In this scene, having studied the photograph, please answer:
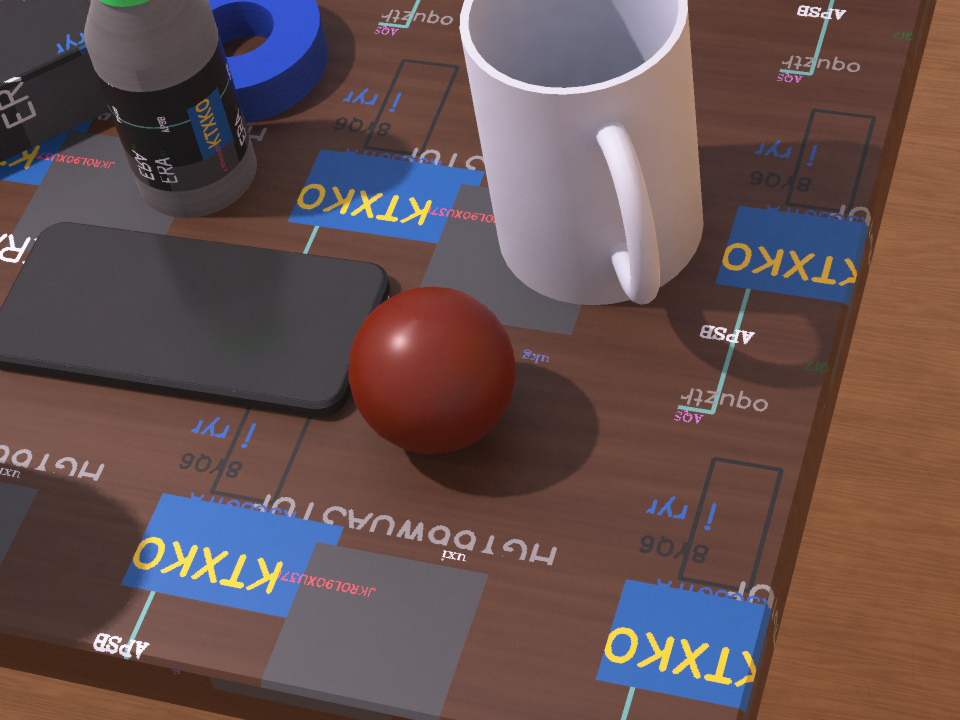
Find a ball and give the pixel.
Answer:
(431, 370)

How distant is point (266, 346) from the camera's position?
0.783 metres

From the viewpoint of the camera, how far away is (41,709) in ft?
5.629

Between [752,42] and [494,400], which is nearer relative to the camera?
[494,400]

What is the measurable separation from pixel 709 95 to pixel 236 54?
0.196 m

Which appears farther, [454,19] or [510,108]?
[454,19]

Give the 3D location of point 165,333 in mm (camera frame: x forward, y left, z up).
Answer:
(793, 114, 10)

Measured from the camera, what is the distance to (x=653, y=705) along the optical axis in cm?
68.2

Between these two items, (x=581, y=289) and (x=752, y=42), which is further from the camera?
(x=752, y=42)

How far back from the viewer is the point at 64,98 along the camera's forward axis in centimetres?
86.5

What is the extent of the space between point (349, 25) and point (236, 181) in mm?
99

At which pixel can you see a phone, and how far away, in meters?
(189, 317), 0.796 meters

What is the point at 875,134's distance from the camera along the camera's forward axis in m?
0.820

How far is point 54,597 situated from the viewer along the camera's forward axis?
0.737 meters

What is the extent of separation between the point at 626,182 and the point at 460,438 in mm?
102

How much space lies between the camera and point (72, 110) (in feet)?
2.857

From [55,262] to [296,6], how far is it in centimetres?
14.7

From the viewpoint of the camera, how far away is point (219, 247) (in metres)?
0.816

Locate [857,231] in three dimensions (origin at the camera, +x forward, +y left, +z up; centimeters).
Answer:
(79.2, -13.7, 4.7)
